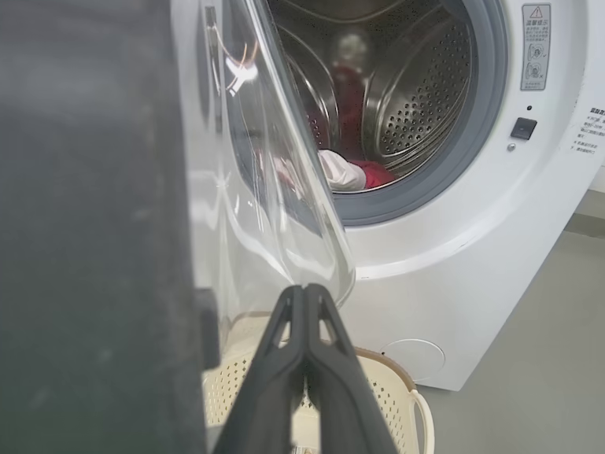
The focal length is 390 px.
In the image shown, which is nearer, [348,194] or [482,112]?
[482,112]

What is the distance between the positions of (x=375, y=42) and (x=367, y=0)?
0.268 feet

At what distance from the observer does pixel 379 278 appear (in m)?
0.541

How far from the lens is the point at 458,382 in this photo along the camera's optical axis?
0.643 m

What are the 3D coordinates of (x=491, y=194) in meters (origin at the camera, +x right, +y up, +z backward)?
(0.236, 0.039, -0.478)

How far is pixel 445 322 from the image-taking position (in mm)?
570

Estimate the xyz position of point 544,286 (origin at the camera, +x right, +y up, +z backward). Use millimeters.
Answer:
(654, -162, -1002)

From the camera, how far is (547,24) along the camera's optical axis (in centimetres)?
38.3

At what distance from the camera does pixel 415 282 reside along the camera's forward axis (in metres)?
0.538

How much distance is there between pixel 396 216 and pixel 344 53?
425 millimetres

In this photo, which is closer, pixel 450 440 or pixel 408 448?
pixel 408 448

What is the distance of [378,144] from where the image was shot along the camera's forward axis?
33.86 inches

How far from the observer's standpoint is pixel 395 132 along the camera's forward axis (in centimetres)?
83.3

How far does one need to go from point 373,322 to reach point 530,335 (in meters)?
0.490

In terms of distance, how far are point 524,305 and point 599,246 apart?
1.871ft

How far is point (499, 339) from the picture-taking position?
813 mm

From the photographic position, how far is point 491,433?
0.618 m

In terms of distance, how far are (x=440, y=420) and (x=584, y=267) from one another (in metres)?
0.832

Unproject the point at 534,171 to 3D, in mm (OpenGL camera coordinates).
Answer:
(273, 64, -449)

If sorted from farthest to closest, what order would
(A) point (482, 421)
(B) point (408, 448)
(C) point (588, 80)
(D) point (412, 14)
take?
(D) point (412, 14), (A) point (482, 421), (B) point (408, 448), (C) point (588, 80)

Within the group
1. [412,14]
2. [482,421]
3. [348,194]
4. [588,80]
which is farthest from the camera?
[412,14]

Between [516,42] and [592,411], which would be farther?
[592,411]

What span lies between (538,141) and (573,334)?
660mm
